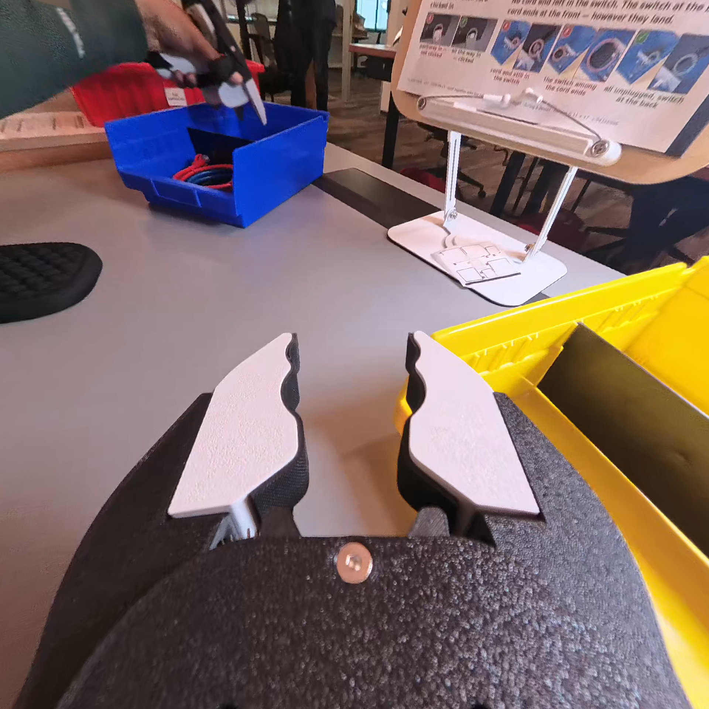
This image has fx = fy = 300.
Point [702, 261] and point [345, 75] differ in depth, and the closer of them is point [702, 261].
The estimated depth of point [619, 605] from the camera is 4.8 cm.
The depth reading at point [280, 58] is 293.1 cm.
